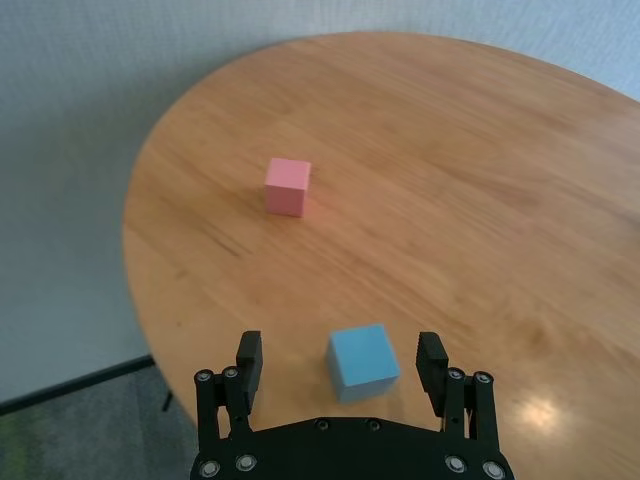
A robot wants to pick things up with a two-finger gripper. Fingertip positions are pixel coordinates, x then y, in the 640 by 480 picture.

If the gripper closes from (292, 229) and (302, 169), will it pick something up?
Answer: Yes

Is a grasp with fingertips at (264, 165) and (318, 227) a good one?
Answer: Yes

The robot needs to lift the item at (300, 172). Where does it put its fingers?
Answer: [[253, 190], [320, 200]]

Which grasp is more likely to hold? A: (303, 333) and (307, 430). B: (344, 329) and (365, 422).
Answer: B

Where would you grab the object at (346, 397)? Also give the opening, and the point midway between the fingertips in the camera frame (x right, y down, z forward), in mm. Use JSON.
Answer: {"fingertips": [[305, 405], [400, 342]], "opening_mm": 69, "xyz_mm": [23, 73, 223]}

